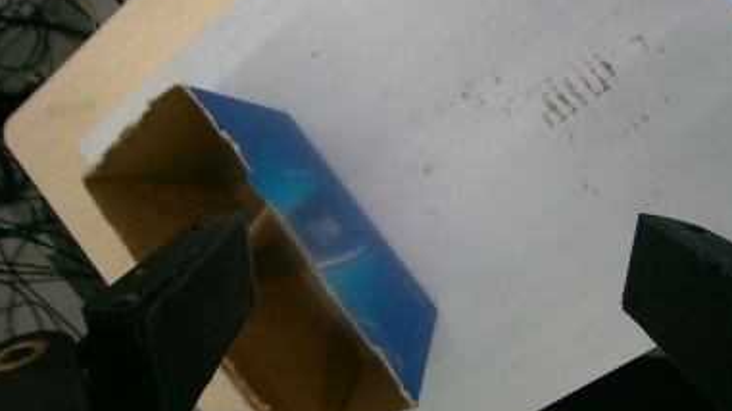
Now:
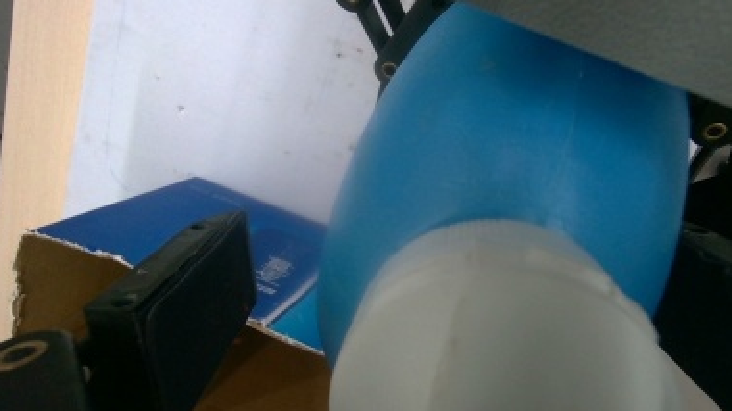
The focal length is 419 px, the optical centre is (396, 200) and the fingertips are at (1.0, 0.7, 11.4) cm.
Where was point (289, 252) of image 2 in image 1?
[339, 220]
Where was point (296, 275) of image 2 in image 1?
[343, 242]
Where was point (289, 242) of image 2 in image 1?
[340, 212]
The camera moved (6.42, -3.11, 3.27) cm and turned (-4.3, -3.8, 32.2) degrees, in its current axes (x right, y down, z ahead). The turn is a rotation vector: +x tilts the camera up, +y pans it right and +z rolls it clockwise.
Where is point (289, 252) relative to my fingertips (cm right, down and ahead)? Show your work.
In image 1: (339, 220)
Lens distortion: small
Corrected for the turn = (339, 220) rotated by (4.3, 3.8, -32.2) degrees = (376, 210)
Disparity in x = 376 - 289 = 87 px
Pixels from centre = 376 - 396 = -20 px
Depth = (focal length * move right - pixels from centre * move ahead) / disparity = (419 * 6.42 - (-20) * 3.27) / 87 = (2689.98 - (-65.4)) / 87 = 2755.38 / 87 = 31.7 cm
Right of the camera = (x - centre x) * depth / focal length = (289 - 396) * 31.7 / 419 = -8.1 cm
Down from the camera = (y - centre y) * depth / focal length = (252 - 200) * 31.7 / 419 = 3.9 cm
From the fingertips = (right, down, depth) - fingertips = (-8.1, 3.9, 31.7) - (1.0, 0.7, 11.4) = (-9.1, 3.2, 20.3) cm
Would the fingertips close on that exact spot? no
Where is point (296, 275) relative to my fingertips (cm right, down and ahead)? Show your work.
In image 1: (343, 242)
Lens distortion: small
Corrected for the turn = (343, 242) rotated by (4.3, 3.8, -32.2) degrees = (391, 226)
Disparity in x = 391 - 296 = 95 px
Pixels from centre = 391 - 396 = -5 px
Depth = (focal length * move right - pixels from centre * move ahead) / disparity = (419 * 6.42 - (-5) * 3.27) / 95 = (2689.98 - (-16.35)) / 95 = 2706.33 / 95 = 28.5 cm
Right of the camera = (x - centre x) * depth / focal length = (296 - 396) * 28.5 / 419 = -6.8 cm
Down from the camera = (y - centre y) * depth / focal length = (275 - 200) * 28.5 / 419 = 5.1 cm
From the fingertips = (right, down, depth) - fingertips = (-6.8, 5.1, 28.5) - (1.0, 0.7, 11.4) = (-7.8, 4.4, 17.1) cm
Would the fingertips close on that exact spot? no
